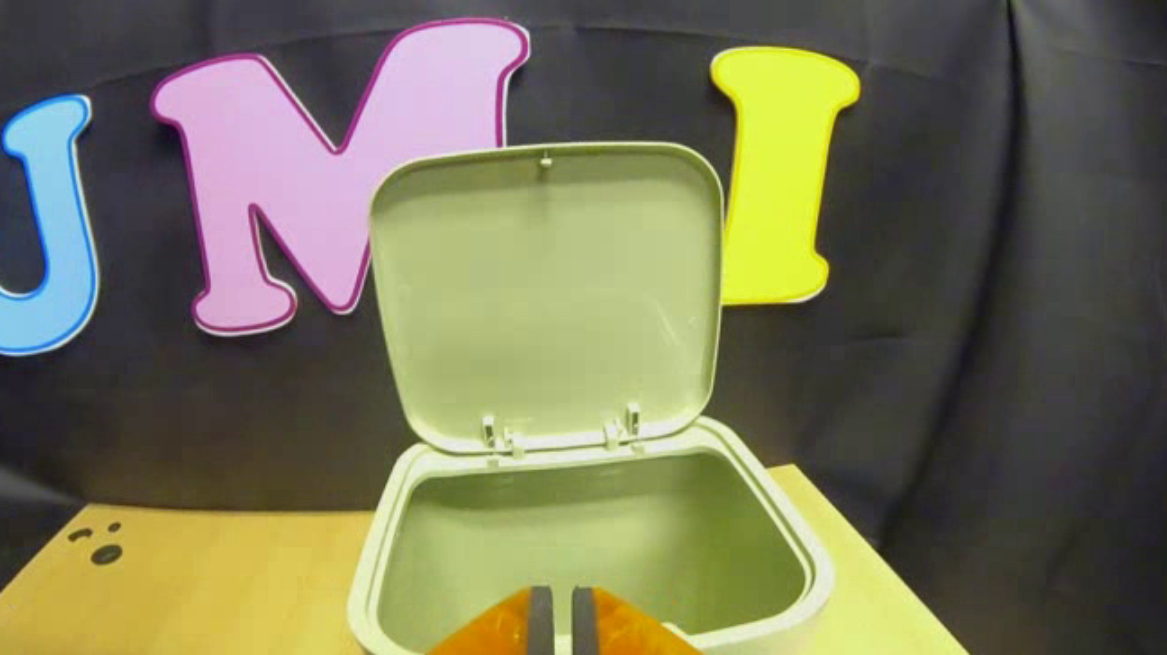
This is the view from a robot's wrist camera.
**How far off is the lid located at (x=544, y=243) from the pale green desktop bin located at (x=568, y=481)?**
174 millimetres

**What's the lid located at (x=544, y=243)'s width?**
191 millimetres

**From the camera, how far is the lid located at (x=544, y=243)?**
301 millimetres

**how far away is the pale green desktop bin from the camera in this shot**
367 millimetres

